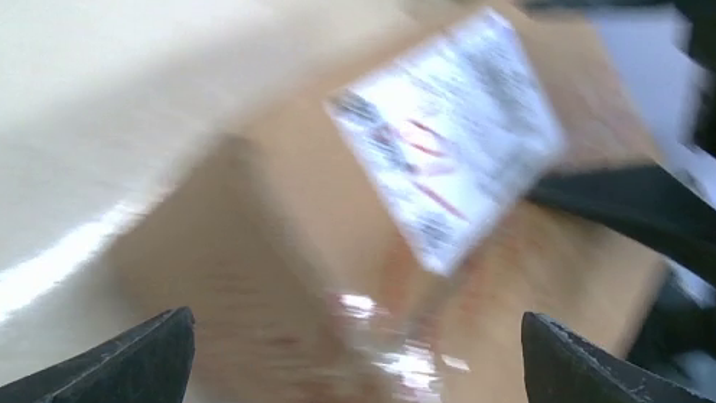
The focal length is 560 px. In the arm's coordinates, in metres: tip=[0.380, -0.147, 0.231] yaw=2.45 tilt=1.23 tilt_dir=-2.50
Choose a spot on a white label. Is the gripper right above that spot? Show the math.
White label: at (452, 130)
Spot straight below the gripper: (153, 371)
Offset right in the image ≈ 0.065 m
Offset up in the image ≈ 0.090 m
Image right, in the arm's axes = (cos(yaw), sin(yaw)) = (cos(2.45), sin(2.45)) = (-0.770, 0.638)
Image up, in the arm's axes = (-sin(yaw), cos(yaw)) = (-0.638, -0.770)
Move = offset right × image right + offset up × image up = 0.065 × (-0.770, 0.638) + 0.090 × (-0.638, -0.770) = (-0.107, -0.028) m
Goal = tip + move = (0.380, -0.147) + (-0.107, -0.028) = (0.273, -0.175) m
Length of the move = √((-0.107)² + (-0.028)²) = 0.111 m
Lined up (within 0.02 m)? 0.111 ≥ 0.02, so no
